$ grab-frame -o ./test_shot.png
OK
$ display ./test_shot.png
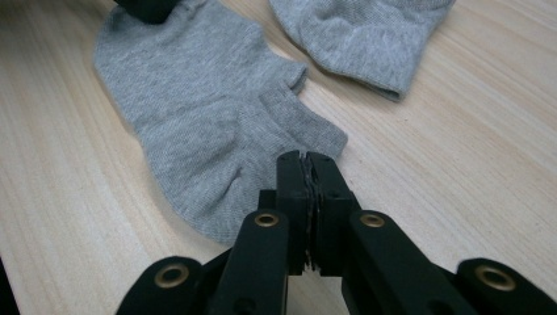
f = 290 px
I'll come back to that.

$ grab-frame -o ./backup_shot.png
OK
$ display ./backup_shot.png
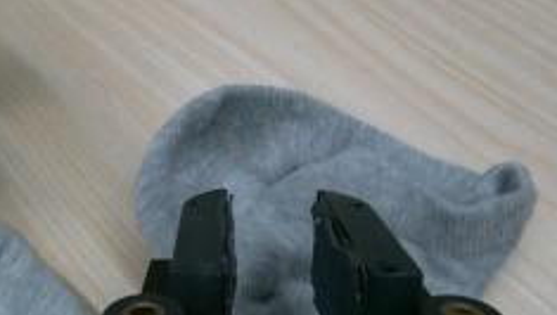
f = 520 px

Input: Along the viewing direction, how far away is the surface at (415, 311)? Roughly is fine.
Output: Looks like 7 cm.
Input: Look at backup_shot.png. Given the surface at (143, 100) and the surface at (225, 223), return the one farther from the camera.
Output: The surface at (143, 100) is further.
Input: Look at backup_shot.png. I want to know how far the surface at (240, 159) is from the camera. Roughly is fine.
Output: Around 15 cm.
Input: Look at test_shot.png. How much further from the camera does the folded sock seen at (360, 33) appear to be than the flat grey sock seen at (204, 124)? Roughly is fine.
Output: Looks like 3 cm.
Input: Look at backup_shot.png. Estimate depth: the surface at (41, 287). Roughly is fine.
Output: Looks like 13 cm.
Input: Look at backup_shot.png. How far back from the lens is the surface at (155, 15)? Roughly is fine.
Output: Maybe 19 cm.
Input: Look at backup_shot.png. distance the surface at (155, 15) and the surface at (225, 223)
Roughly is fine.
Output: Around 13 cm.
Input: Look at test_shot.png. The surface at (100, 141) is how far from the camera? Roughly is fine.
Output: It's roughly 13 cm from the lens.
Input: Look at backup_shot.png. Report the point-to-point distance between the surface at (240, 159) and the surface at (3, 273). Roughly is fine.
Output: About 7 cm apart.
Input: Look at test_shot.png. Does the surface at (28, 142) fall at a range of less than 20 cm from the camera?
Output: yes
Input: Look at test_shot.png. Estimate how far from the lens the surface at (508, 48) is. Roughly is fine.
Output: It's 15 cm away.
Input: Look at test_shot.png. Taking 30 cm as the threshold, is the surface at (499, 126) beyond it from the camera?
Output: no
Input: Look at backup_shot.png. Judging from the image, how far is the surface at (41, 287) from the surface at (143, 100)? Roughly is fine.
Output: 7 cm
